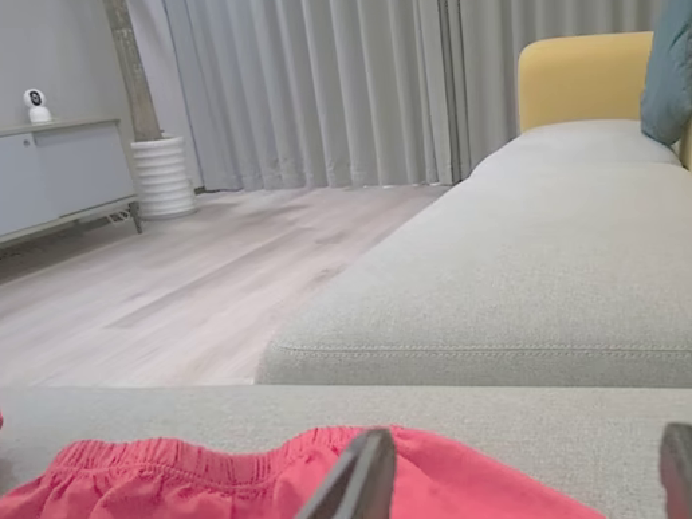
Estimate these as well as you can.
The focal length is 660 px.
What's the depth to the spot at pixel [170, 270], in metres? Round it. 2.6 meters
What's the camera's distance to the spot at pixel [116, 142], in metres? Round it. 3.3 meters
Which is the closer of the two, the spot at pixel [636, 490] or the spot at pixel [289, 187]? The spot at pixel [636, 490]
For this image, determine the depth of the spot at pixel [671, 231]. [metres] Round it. 0.9 meters
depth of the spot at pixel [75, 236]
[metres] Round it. 3.5 meters
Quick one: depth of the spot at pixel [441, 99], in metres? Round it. 3.7 meters
